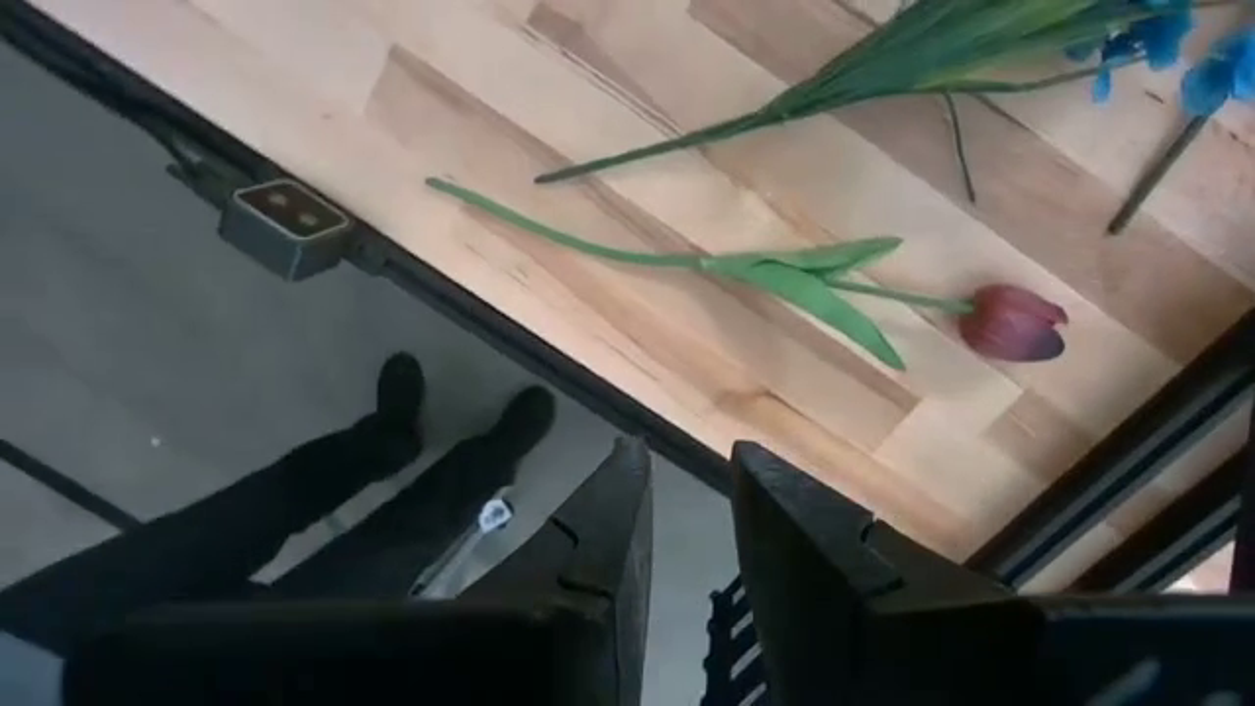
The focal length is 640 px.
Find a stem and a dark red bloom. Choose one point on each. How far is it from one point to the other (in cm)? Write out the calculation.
Stem: pixel (638, 257), depth ≈ 34.0 cm
Dark red bloom: pixel (1008, 332), depth ≈ 29.5 cm
Difference in the image plane ≈ 17.8 cm
Depth difference = 34.0 - 29.5 = 4.5 cm
Distance = sqrt(difference in the image plane^2 + depth difference^2) = sqrt(17.8^2 + 4.5^2) = 18.4 cm
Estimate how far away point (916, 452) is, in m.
0.35
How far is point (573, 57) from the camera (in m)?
0.31
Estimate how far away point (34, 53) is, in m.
0.36
